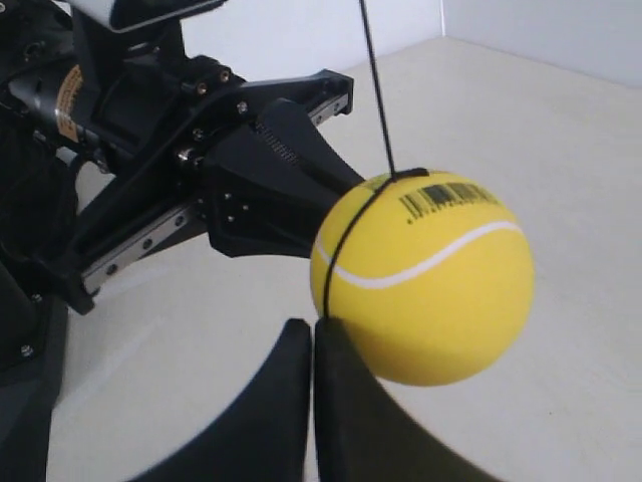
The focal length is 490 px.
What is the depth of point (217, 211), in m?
0.17
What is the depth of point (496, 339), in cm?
11.2
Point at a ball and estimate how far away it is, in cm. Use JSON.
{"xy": [433, 278], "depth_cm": 10.7}
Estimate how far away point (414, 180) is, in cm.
12.2
